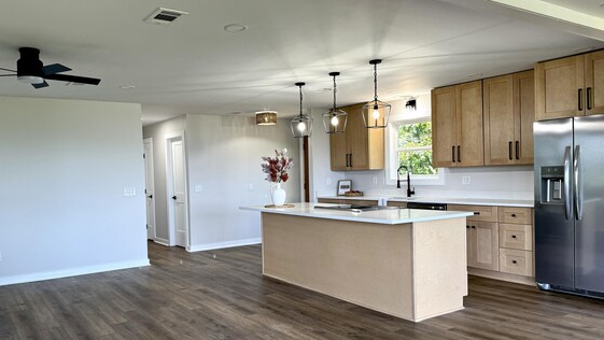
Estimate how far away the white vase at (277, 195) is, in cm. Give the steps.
Opposite edges: (278, 182), (278, 206)
Physical span ~ 30.6 cm
Span in the image = 206 - 182 = 24 px
Focal length ~ 460 px
Depth = focal length * physical span / span in the image = 460 * 30.6 / 24 = 586.5 cm
